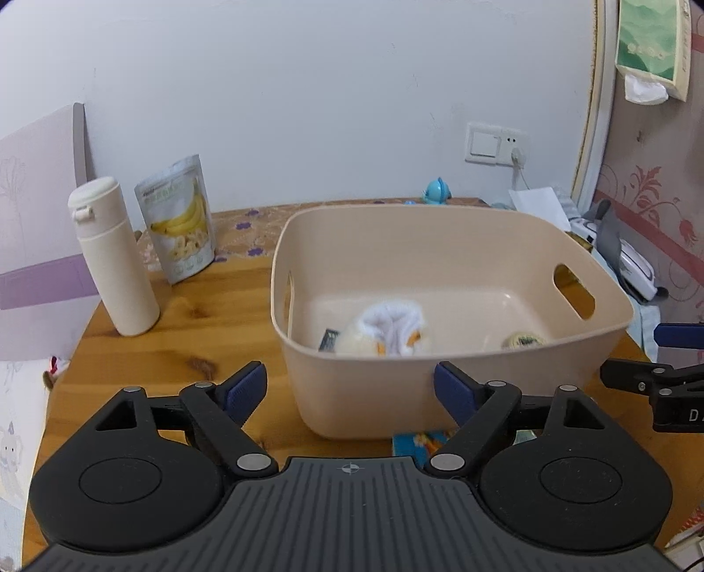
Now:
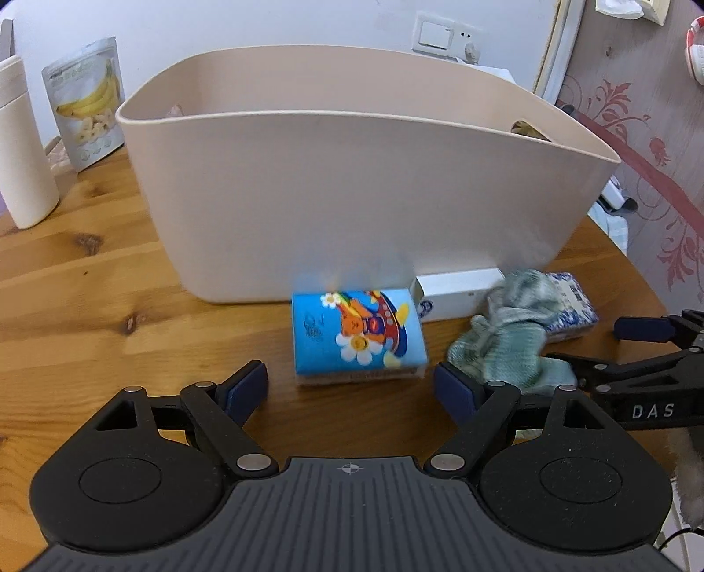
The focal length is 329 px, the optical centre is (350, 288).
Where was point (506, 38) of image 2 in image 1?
[547, 136]
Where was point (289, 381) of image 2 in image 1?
hidden
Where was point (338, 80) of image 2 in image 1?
[413, 236]
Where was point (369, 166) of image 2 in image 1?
hidden
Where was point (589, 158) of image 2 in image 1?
[605, 333]
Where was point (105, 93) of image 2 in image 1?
[194, 214]
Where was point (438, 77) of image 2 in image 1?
[494, 225]
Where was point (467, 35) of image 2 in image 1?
[512, 140]
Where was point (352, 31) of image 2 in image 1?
[410, 147]
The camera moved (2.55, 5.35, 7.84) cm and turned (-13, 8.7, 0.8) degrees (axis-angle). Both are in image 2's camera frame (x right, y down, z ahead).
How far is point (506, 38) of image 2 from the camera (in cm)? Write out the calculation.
In image 1: (547, 136)
Lens distortion: too large to triangulate
Depth by eye ≈ 53.1 cm
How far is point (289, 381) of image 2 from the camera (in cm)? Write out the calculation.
In image 1: hidden, so can't triangulate
Depth by eye ≈ 16.0 cm
